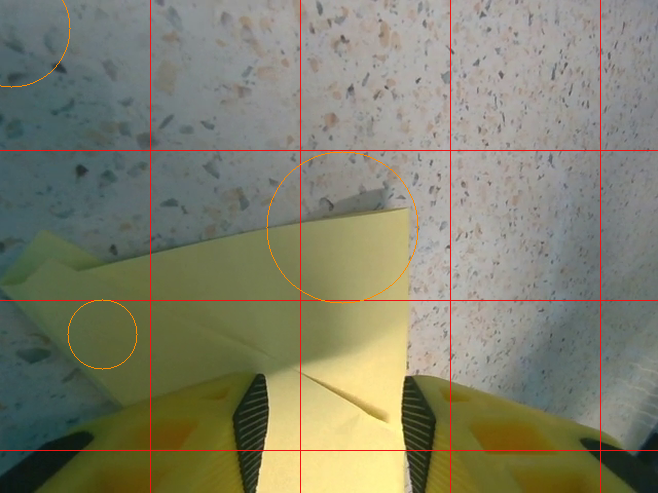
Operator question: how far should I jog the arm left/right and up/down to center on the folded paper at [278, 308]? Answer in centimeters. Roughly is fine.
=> left by 1 centimetre and up by 2 centimetres
